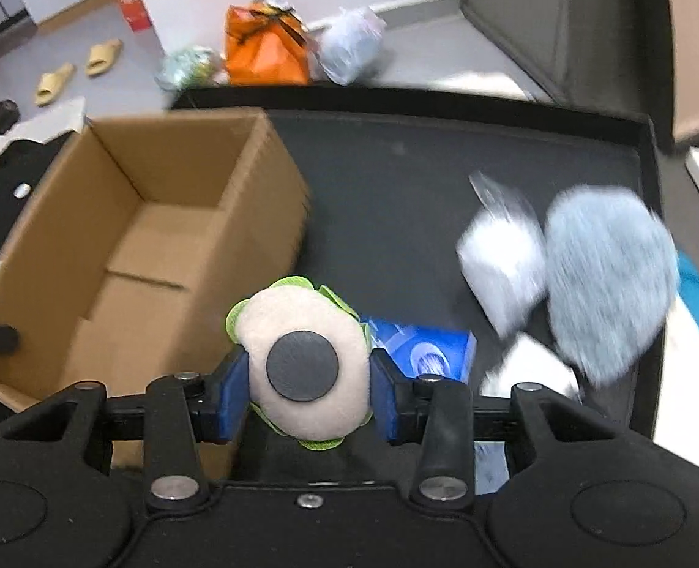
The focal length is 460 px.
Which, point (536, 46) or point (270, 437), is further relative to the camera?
point (536, 46)

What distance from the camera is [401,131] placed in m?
0.34

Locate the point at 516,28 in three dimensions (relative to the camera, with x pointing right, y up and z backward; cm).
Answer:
(46.8, 67.4, -103.7)

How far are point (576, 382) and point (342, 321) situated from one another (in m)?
0.15

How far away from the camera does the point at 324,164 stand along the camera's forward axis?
0.34 meters

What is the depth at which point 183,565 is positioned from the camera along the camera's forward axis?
0.04 metres

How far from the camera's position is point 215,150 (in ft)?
0.89

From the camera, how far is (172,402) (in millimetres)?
84

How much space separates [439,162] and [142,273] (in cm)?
23.1

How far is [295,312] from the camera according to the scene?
0.13 metres

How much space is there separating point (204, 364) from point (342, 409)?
10.8 cm

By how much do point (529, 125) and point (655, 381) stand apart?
200 mm

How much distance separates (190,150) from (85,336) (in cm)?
15.5

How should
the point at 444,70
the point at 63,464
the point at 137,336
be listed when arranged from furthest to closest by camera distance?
the point at 444,70 → the point at 137,336 → the point at 63,464

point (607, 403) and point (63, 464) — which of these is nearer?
point (63, 464)

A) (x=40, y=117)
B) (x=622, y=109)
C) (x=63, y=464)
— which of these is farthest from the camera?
(x=40, y=117)

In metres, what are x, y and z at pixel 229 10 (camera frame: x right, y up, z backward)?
(-0.266, 0.619, -0.881)

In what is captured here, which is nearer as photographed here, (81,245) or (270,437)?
(270,437)

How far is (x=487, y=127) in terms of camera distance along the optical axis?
320 mm

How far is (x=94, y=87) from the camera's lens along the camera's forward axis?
130.9cm

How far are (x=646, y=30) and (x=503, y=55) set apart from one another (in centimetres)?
92.6

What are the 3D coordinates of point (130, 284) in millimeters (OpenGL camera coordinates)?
(-160, -3, -309)

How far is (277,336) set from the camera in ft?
0.43
